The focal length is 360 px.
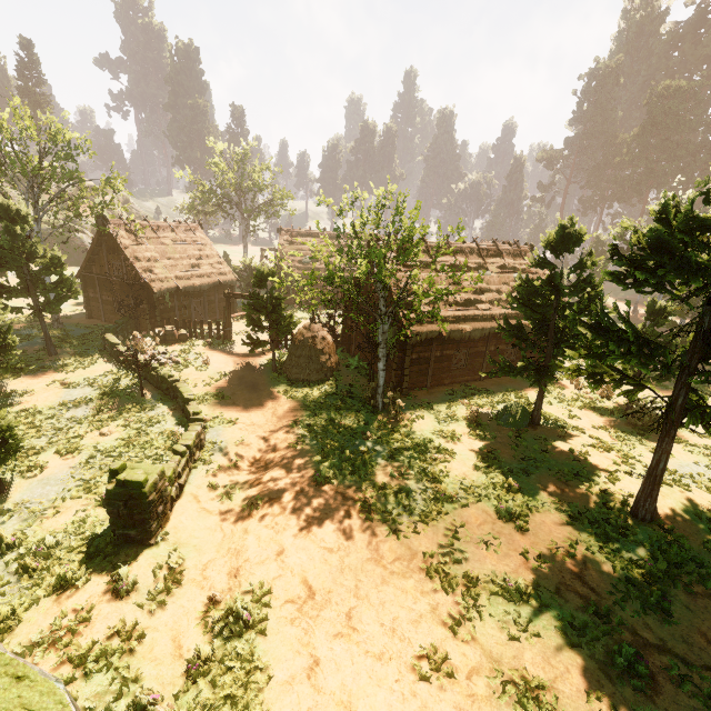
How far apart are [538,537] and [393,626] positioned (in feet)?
16.8

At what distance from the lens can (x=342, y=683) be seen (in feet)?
22.9

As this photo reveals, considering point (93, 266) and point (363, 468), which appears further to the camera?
point (93, 266)

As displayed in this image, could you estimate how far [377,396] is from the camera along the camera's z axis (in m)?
17.6

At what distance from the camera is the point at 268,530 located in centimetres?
1062

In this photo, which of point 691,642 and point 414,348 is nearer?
point 691,642

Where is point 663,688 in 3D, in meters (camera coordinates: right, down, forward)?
(6.02, 6.50, 6.94)

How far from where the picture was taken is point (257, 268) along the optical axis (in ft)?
61.9

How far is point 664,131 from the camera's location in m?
54.8

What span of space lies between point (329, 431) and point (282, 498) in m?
4.37

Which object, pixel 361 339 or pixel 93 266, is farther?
pixel 93 266

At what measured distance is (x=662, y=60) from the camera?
6500 centimetres

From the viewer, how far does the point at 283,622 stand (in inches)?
320

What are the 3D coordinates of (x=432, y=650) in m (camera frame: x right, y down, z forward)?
(1.64, 6.25, 7.54)

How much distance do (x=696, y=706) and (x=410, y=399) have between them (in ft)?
43.8

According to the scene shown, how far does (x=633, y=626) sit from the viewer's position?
8008 millimetres

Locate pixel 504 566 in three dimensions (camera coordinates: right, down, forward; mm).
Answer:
(4003, 5640, 9523)

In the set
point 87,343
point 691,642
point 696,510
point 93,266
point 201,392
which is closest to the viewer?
point 691,642

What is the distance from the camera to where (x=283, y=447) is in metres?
14.9

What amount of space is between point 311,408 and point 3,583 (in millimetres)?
11387

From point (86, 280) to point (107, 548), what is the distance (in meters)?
26.5

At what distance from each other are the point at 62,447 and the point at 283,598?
36.3ft

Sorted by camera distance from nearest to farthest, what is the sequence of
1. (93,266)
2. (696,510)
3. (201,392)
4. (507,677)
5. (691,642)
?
(507,677), (691,642), (696,510), (201,392), (93,266)
